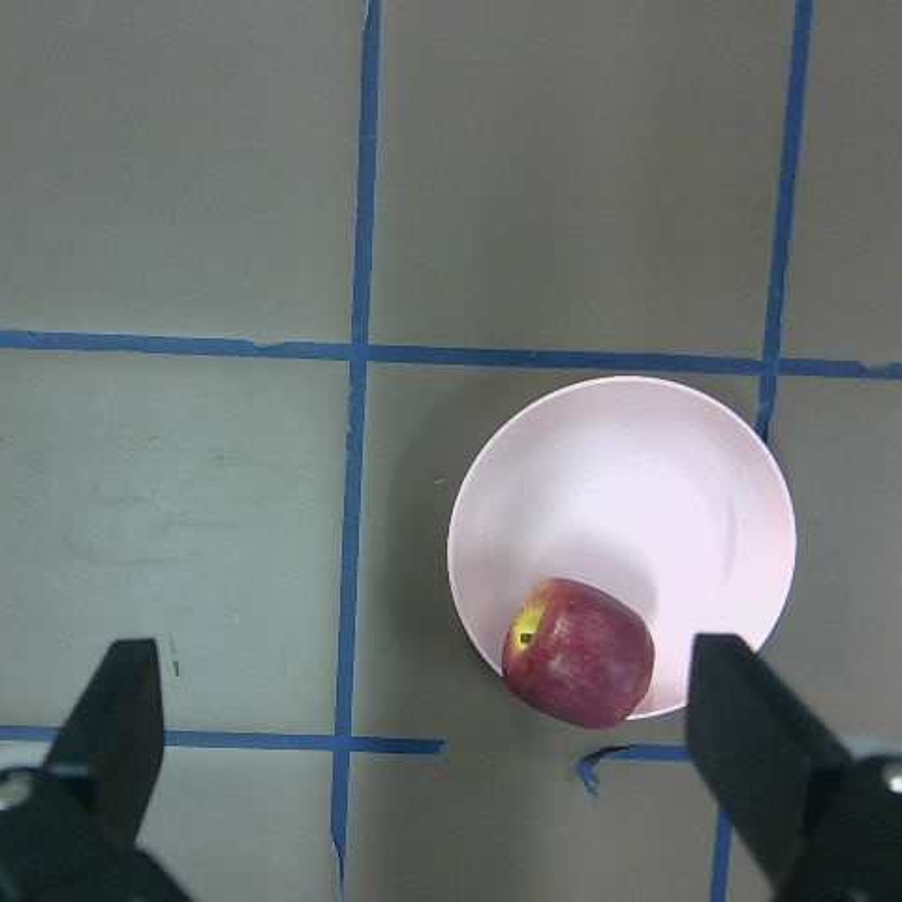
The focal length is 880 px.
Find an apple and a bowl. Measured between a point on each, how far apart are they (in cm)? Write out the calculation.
Apple: pixel (575, 647), depth ≈ 45.3 cm
Bowl: pixel (630, 487), depth ≈ 51.3 cm
Gap in the image plane ≈ 9.2 cm
Depth gap = 51.3 - 45.3 = 6.0 cm
Straight-line distance = √(gap in the image plane² + depth gap²) = √(9.2² + 6.0²) = 11.0 cm
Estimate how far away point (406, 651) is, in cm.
52.8
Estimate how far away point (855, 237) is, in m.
0.50
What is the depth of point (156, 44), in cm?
48.6
